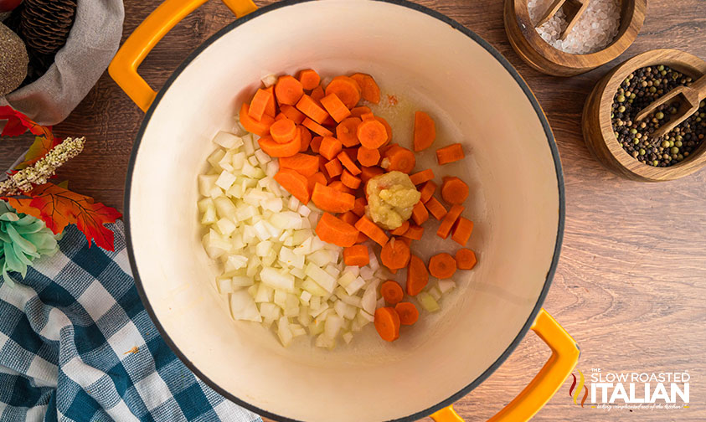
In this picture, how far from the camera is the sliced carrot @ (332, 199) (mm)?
392 millimeters.
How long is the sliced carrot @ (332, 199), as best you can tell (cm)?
3.0 centimeters.
